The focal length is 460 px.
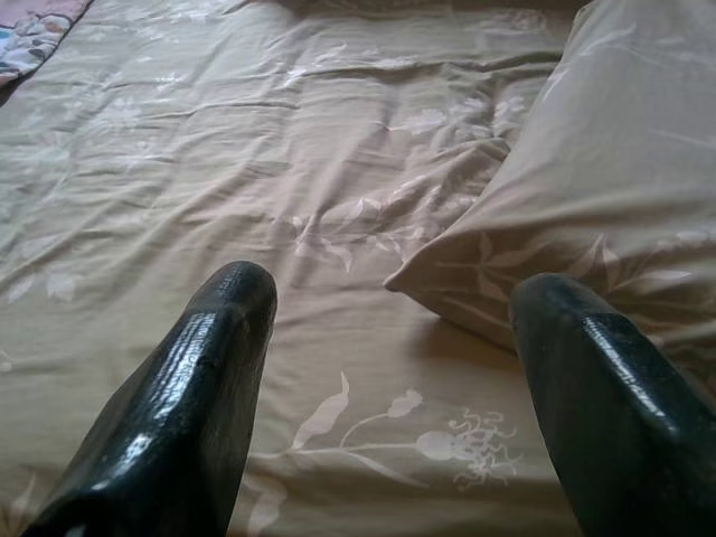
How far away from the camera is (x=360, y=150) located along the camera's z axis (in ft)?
1.87

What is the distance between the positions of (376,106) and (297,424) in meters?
0.46

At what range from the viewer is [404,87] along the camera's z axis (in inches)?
26.14

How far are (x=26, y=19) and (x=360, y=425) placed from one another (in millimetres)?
938

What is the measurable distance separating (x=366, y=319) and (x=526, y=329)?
1.044 ft

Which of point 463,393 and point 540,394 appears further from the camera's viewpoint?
point 463,393

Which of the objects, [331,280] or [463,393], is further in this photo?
[331,280]

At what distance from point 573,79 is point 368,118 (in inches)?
10.16

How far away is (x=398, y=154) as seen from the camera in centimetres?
56.7

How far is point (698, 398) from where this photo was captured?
6.0 cm

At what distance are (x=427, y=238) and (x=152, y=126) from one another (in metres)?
0.42

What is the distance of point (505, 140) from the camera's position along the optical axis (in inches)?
22.74

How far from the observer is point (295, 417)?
0.36 m

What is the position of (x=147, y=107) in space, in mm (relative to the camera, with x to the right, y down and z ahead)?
(-310, -233, 650)

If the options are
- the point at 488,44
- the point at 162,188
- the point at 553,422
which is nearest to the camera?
the point at 553,422

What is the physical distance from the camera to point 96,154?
1.904 ft

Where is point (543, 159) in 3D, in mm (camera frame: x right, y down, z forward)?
(162, -95, 393)

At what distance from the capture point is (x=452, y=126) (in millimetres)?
595

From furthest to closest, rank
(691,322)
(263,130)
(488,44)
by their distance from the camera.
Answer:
(488,44) > (263,130) > (691,322)

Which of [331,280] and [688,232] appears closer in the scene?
[688,232]

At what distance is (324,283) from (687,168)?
0.33 meters

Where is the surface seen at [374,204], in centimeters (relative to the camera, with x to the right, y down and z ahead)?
(1.6, -7.0, 50.0)

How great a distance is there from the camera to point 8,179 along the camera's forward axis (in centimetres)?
55.1
